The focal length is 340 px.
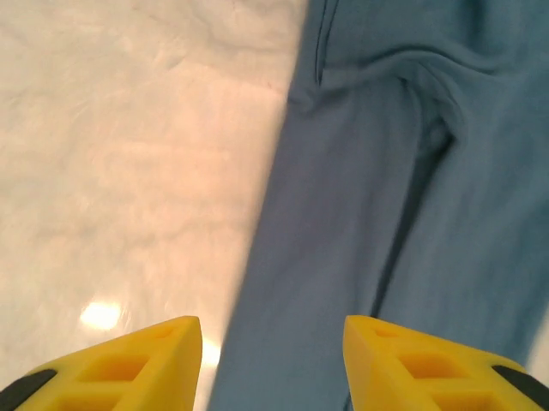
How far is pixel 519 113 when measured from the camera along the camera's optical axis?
0.209 metres

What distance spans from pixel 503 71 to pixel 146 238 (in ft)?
0.791

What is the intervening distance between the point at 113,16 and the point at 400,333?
8.11 inches

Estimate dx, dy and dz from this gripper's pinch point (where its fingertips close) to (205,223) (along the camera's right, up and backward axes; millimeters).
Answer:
(-40, 25, -114)

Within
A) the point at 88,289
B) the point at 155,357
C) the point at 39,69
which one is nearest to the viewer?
the point at 155,357

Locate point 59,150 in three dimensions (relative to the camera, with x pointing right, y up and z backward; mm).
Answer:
(-122, 33, -193)

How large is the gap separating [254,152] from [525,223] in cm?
18.6

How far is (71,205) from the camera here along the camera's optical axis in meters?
0.199

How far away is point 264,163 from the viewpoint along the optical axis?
203 mm

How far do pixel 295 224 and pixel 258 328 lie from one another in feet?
0.241

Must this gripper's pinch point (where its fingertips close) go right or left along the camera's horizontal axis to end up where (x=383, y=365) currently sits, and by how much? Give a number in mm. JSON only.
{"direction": "right", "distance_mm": 21}

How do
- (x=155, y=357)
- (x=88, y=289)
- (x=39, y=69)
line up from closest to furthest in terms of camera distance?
(x=155, y=357) → (x=39, y=69) → (x=88, y=289)

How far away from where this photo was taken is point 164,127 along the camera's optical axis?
19.5 cm

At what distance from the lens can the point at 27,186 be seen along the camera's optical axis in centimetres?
19.5

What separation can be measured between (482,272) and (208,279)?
7.23 inches

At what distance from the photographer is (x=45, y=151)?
0.632ft

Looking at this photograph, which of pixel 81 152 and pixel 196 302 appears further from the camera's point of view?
pixel 196 302

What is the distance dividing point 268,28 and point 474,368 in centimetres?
18.7

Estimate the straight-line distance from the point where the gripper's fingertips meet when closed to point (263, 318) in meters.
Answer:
0.133

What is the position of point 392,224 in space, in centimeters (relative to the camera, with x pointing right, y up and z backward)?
(7.9, -1.2, -21.6)

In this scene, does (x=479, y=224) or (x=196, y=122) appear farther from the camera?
(x=479, y=224)

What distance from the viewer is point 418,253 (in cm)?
22.0

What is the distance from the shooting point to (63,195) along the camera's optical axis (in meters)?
0.198

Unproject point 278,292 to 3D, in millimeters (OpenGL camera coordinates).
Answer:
(6, -56, -218)

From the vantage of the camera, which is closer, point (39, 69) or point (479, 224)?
point (39, 69)

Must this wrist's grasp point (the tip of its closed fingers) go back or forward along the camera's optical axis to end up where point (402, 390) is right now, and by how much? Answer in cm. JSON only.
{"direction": "back", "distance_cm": 3.6}

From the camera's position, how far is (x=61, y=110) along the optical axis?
189mm
